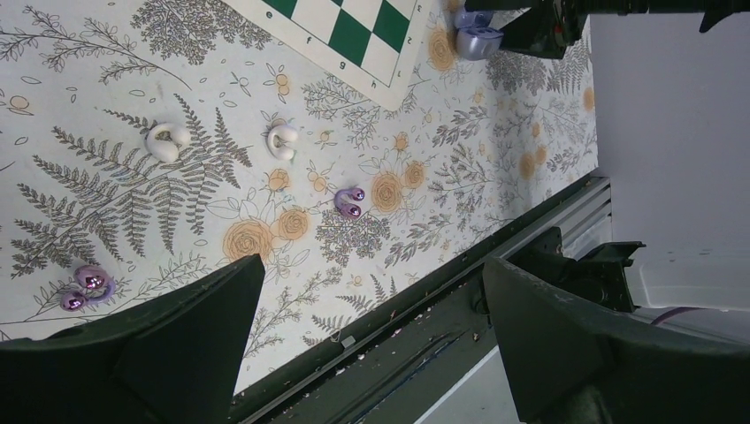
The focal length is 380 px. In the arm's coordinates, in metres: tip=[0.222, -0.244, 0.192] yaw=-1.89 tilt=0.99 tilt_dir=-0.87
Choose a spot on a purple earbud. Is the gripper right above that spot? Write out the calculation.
Purple earbud: at (350, 209)
Where the gripper would land: (225, 225)
Gap right in the picture ≈ 0.108 m
Gap up in the picture ≈ 0.009 m
Picture right, in the arm's axes = (cos(yaw), sin(yaw)) = (cos(-1.89), sin(-1.89)) = (-0.314, -0.949)
Picture up, in the arm's axes = (-sin(yaw), cos(yaw)) = (0.949, -0.314)
Move = gap right × picture right + gap up × picture up = 0.108 × (-0.314, -0.949) + 0.009 × (0.949, -0.314) = (-0.025, -0.105) m
New position = tip + move = (0.222, -0.244) + (-0.025, -0.105) = (0.197, -0.349) m
Distance to move = √((-0.025)² + (-0.105)²) = 0.108 m
Lined up (within 0.02 m)? 0.108 ≥ 0.02, so no
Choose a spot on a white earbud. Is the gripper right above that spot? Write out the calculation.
White earbud: at (163, 147)
Where the gripper would land: (225, 225)
Gap right in the picture ≈ -0.042 m
Gap up in the picture ≈ 0.056 m
Picture right, in the arm's axes = (cos(yaw), sin(yaw)) = (cos(-1.89), sin(-1.89)) = (-0.314, -0.949)
Picture up, in the arm's axes = (-sin(yaw), cos(yaw)) = (0.949, -0.314)
Move = gap right × picture right + gap up × picture up = -0.042 × (-0.314, -0.949) + 0.056 × (0.949, -0.314) = (0.066, 0.022) m
New position = tip + move = (0.222, -0.244) + (0.066, 0.022) = (0.288, -0.222) m
Distance to move = √(0.066² + 0.022²) = 0.070 m
Lined up (within 0.02 m)? 0.070 ≥ 0.02, so no
